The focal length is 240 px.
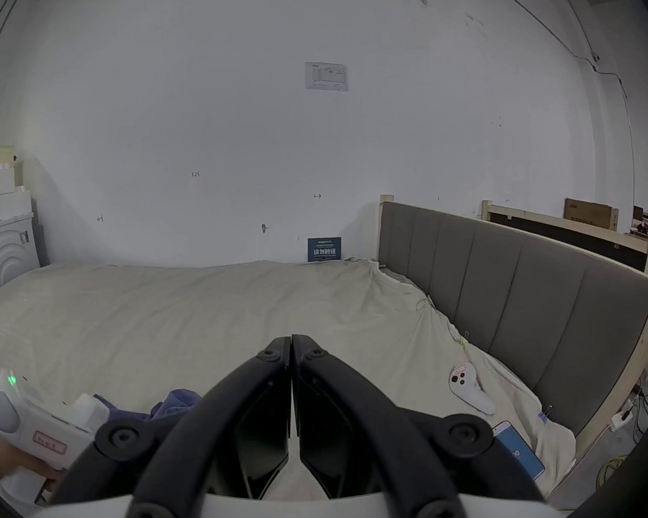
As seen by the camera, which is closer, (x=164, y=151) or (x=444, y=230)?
(x=444, y=230)

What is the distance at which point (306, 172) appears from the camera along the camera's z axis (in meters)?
1.117

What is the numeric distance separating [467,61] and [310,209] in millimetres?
1528

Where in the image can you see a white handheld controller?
(471, 388)

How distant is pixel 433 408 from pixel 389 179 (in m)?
1.104

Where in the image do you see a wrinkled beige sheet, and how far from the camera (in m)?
(152, 318), 0.595 m

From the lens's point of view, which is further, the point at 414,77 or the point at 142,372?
the point at 414,77

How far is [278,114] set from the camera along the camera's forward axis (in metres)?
1.000

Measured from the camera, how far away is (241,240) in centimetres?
115.0

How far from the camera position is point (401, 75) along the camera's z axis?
104.3 centimetres

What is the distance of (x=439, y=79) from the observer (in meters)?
1.082

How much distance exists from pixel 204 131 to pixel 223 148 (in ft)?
0.461

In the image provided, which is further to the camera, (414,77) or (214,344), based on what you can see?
(414,77)

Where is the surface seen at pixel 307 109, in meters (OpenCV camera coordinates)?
(-0.067, -0.734, 1.018)

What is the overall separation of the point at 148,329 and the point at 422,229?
93.3 cm

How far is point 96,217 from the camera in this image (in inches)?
36.38

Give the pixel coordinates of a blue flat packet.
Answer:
[519, 453]

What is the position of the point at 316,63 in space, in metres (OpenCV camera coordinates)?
(-0.007, -0.990, 0.947)

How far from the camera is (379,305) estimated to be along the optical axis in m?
0.742

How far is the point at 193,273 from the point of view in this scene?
0.978 meters
